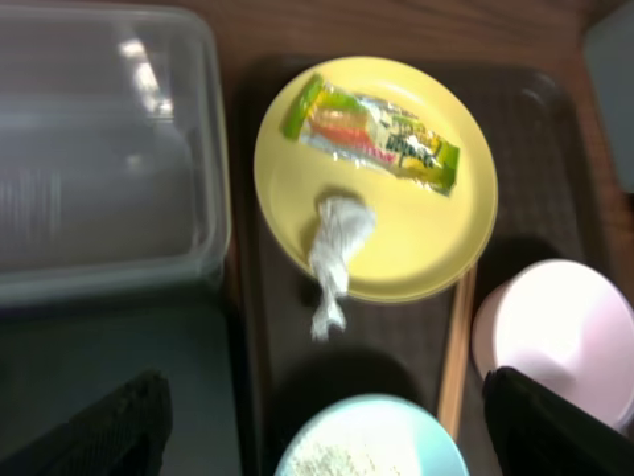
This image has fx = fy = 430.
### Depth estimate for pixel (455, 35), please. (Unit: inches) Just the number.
14.9

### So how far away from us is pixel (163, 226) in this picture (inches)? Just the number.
11.3

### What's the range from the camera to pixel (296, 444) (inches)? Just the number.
9.4

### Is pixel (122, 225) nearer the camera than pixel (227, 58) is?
yes

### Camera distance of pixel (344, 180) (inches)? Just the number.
12.7

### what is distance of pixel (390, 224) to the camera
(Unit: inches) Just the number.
12.7

